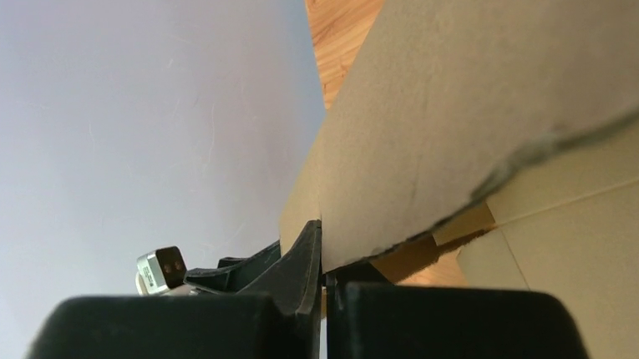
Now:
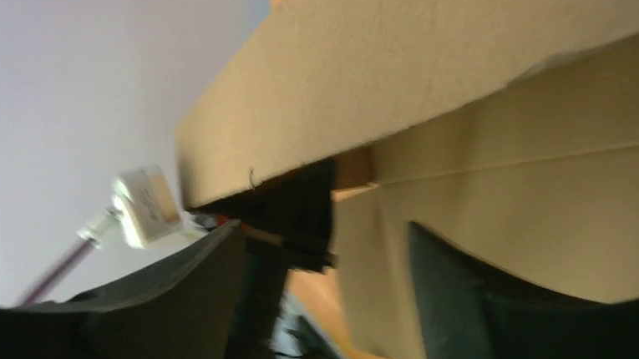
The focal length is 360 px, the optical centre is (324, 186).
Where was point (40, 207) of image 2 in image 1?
hidden
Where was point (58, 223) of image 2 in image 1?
hidden
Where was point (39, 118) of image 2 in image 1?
[149, 225]
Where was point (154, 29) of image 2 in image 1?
[225, 119]
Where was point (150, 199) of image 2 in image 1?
moved
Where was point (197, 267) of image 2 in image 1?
on the gripper
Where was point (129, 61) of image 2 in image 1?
[211, 154]
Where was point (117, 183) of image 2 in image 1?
moved
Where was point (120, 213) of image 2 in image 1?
moved
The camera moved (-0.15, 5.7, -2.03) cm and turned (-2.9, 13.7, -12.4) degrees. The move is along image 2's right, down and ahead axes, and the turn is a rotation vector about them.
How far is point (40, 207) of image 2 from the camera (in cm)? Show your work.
In image 1: hidden, so can't triangulate
Estimated depth ≈ 53.6 cm
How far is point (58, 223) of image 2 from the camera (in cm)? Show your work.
In image 1: hidden, so can't triangulate
Estimated depth ≈ 55.4 cm
